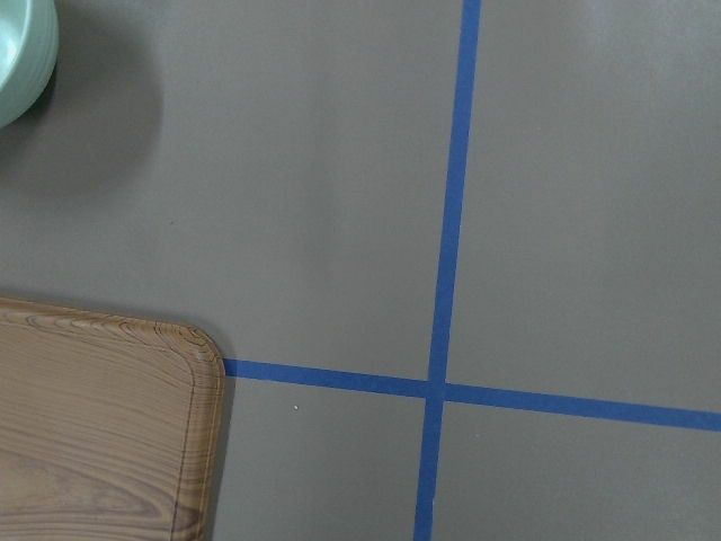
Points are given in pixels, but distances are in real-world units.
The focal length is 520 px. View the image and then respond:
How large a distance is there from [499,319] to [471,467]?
0.084m

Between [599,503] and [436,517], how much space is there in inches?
3.54

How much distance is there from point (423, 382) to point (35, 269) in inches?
9.53

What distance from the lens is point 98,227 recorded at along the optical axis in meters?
0.315

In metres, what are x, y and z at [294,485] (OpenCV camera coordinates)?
(-0.038, 0.122, 0.302)

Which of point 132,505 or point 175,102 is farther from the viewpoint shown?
point 175,102

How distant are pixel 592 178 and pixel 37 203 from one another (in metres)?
0.327

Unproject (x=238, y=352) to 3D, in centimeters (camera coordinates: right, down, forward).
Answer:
(-7.2, 4.6, 30.6)

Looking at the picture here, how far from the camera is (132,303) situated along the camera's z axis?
311mm

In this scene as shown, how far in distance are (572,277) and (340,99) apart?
0.545ft

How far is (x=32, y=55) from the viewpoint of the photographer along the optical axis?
0.889 ft

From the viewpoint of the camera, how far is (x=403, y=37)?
11.89 inches

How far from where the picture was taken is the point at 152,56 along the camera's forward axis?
31.5 cm

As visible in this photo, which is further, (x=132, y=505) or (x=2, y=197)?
(x=2, y=197)

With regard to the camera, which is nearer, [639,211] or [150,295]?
[639,211]

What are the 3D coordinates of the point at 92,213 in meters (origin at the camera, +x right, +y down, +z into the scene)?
(-0.161, -0.036, 0.315)

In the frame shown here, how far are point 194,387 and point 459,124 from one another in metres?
0.210

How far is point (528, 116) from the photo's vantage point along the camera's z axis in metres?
0.295

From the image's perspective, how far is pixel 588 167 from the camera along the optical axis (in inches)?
11.48

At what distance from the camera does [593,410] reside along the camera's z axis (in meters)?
0.289

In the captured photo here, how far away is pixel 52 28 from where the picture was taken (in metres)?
0.286
